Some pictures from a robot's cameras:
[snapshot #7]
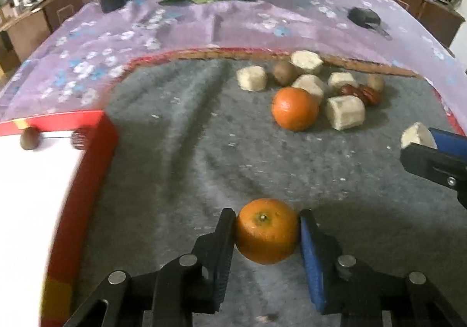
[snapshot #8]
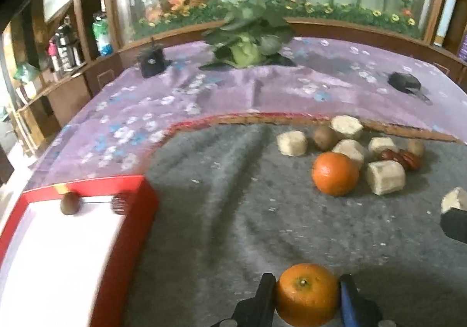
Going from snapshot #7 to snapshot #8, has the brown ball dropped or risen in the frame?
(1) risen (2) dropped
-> 2
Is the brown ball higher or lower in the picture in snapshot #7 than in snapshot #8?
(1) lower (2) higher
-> 2
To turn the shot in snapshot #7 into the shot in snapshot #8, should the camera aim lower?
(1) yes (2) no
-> 2
